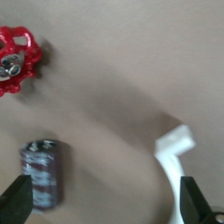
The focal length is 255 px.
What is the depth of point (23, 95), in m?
0.192
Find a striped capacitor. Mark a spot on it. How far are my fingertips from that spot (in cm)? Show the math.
Where the fingertips would meet: pixel (105, 190), depth ≈ 16.4 cm
Striped capacitor: pixel (44, 174), depth ≈ 17.5 cm
Forward = object depth − fingertip depth = 17.5 − 16.4 = 1.1 cm
Right of the fingertips ≈ -4.3 cm
Down from the fingertips ≈ -0.7 cm
Total distance = √(forward² + right² + down²) = √(1.1² + (-4.3)² + (-0.7)²) = 4.5 cm
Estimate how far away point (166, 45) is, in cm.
17.4
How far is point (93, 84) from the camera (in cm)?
18.4
